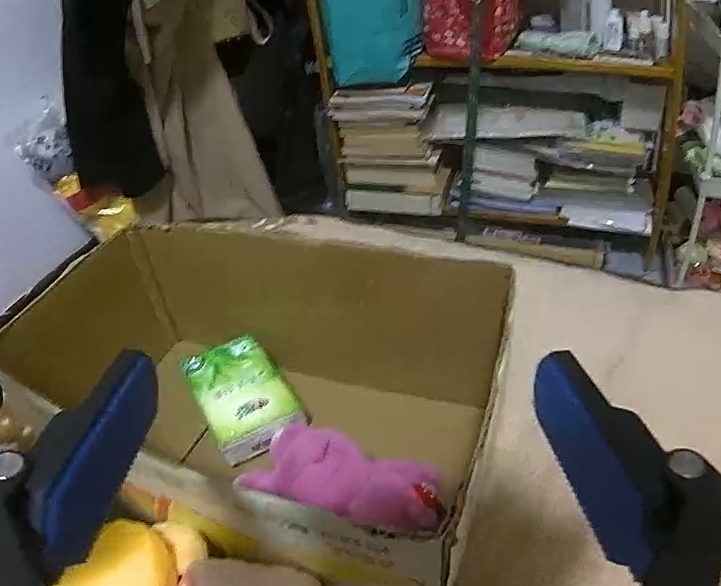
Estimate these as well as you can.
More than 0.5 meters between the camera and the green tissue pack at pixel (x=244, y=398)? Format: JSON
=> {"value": false}
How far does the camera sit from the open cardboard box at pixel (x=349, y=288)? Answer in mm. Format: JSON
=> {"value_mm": 287}
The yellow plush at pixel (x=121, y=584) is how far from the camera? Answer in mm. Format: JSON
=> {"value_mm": 182}
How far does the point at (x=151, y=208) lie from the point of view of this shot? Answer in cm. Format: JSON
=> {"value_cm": 104.7}
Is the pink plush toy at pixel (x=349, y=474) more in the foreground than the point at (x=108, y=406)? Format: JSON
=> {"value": false}
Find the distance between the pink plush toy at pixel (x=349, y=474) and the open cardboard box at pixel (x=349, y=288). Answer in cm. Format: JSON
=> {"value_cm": 10.2}
